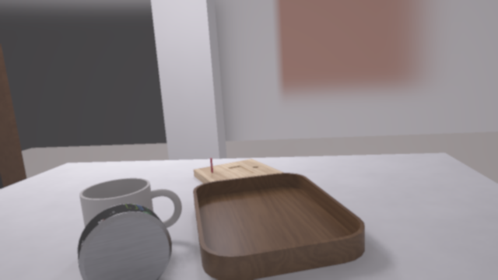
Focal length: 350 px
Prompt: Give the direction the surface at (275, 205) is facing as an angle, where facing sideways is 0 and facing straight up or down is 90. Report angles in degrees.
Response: 90

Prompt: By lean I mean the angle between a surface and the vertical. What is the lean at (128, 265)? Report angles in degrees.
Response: 0

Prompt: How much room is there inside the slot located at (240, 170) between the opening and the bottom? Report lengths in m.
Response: 0.003

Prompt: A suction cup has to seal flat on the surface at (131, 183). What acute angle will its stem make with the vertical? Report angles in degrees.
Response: 90

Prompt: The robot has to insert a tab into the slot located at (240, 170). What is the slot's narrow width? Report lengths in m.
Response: 0.028

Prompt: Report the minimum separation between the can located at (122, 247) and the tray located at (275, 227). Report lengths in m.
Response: 0.032

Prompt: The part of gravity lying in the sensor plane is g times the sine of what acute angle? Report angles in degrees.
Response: 79

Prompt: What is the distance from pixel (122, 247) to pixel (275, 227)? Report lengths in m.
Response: 0.205

